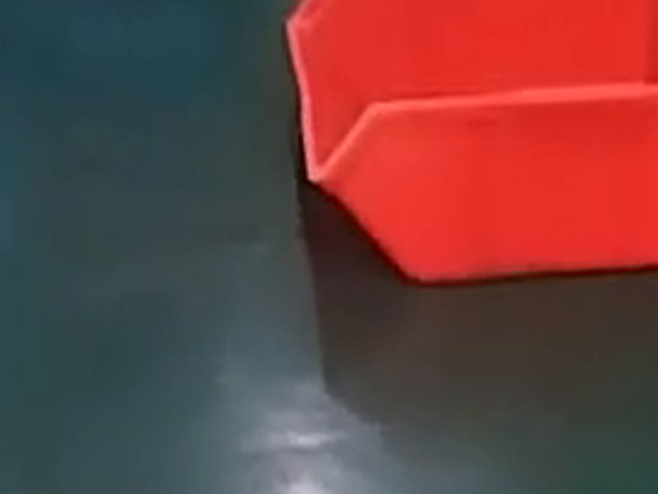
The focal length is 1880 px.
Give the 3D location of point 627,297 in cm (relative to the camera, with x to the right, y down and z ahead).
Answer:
(9.3, 1.6, 58.1)

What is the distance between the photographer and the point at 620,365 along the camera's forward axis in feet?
1.933

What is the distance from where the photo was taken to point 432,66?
2.075 feet

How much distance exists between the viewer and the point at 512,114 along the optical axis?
0.542 meters

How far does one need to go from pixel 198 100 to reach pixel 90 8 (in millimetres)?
66

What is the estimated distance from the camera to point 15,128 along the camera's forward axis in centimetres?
72.9

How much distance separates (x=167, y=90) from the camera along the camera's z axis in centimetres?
74.7

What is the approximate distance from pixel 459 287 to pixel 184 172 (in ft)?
0.560

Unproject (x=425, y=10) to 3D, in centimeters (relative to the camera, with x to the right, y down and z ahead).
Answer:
(3.2, -7.8, 62.9)

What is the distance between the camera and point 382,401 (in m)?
0.621

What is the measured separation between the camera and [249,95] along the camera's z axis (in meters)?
0.728

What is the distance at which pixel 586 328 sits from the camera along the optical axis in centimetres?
58.6

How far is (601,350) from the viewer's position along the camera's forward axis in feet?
1.933

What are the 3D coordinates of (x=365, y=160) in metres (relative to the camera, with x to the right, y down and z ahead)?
(0.011, -0.025, 0.548)
